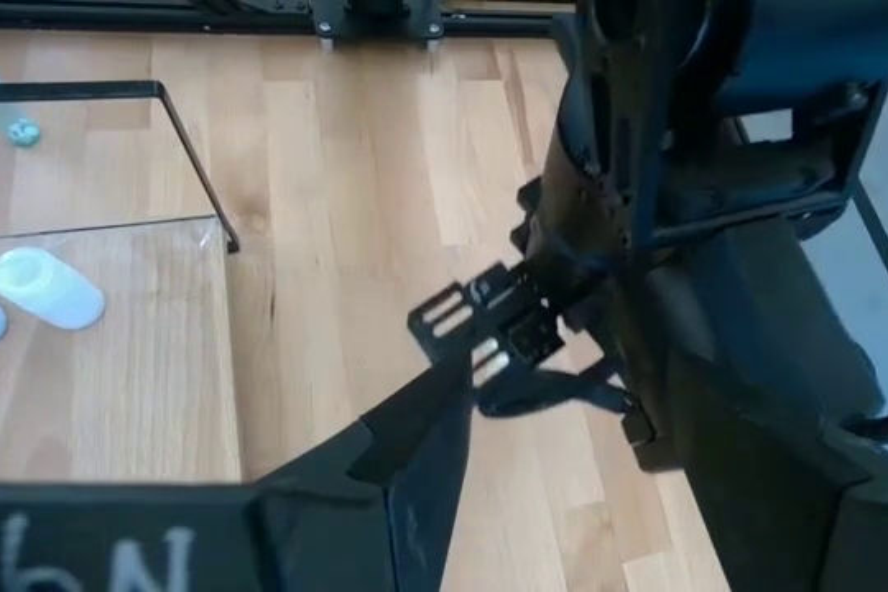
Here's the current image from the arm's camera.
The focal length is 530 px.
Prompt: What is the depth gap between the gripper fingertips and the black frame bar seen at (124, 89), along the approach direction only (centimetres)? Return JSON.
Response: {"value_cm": 19.5}

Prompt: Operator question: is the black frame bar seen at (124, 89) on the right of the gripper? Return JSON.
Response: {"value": false}

